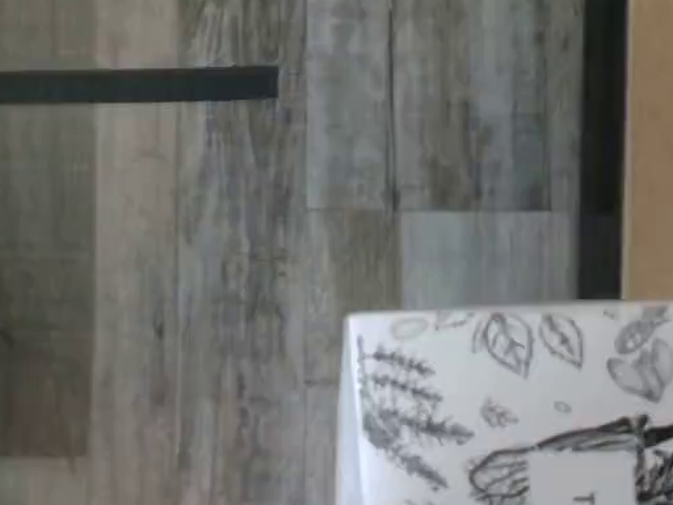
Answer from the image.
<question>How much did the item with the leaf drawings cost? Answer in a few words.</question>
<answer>Can't tell from the photo.</answer>
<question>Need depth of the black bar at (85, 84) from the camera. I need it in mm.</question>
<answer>It's 448 millimeters away.</answer>
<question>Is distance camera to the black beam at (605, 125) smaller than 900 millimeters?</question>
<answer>Yes</answer>
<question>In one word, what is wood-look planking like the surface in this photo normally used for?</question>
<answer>Flooring</answer>
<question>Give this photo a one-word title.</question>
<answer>Planks</answer>
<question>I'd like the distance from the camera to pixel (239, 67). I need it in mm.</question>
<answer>Around 445 millimeters.</answer>
